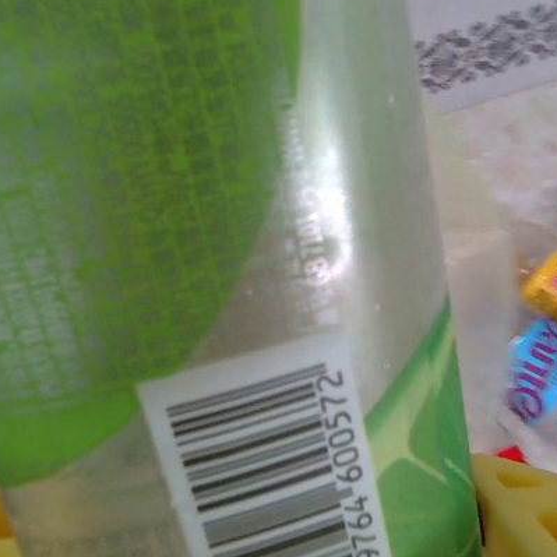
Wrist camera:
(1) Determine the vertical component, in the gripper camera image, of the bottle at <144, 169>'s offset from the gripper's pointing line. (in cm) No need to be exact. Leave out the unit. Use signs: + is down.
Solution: -6
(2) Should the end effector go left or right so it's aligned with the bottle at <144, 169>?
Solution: left
